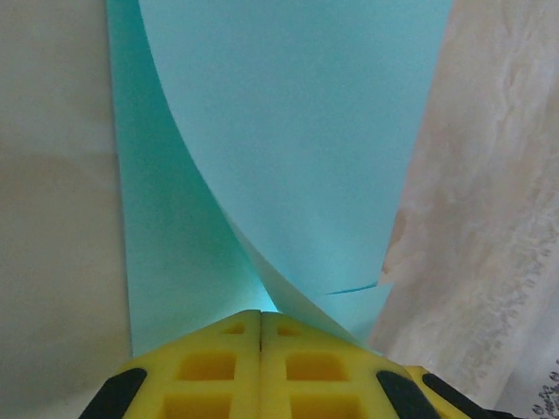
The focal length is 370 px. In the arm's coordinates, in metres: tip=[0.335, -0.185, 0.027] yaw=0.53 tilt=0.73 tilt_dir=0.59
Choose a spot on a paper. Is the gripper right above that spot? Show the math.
Paper: at (295, 70)
Where the gripper would land: (232, 307)
Offset right in the image ≈ 0.019 m
Offset up in the image ≈ 0.061 m
Image right, in the arm's axes = (cos(yaw), sin(yaw)) = (cos(0.53), sin(0.53)) = (0.863, 0.506)
Image up, in the arm's axes = (-sin(yaw), cos(yaw)) = (-0.506, 0.863)
Move = offset right · image right + offset up · image up = 0.019 · (0.863, 0.506) + 0.061 · (-0.506, 0.863) = (-0.014, 0.062) m
Goal = tip + move = (0.335, -0.185) + (-0.014, 0.062) = (0.321, -0.123) m
Distance to move = √((-0.014)² + 0.062²) = 0.064 m
Lined up (within 0.02 m)? 0.064 ≥ 0.02, so no
